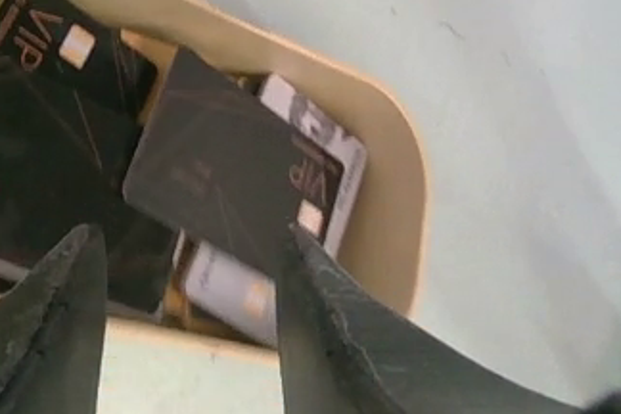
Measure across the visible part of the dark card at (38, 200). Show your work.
Real size ≈ 5.6 cm
Edges: (4, 276), (85, 98)
Size in pixels = √((85 - 4)² + (276 - 98)²) = 196 px
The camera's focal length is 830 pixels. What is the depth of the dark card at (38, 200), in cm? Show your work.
Depth = focal length × real size / size in pixels = 830 × 5.6 / 196 = 23.7 cm
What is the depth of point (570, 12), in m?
0.440
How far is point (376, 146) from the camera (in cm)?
30.6
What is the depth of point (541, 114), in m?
0.414
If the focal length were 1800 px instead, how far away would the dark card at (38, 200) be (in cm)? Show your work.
Depth = focal length × real size / size in pixels = 1800 × 5.6 / 196 = 51.4 cm
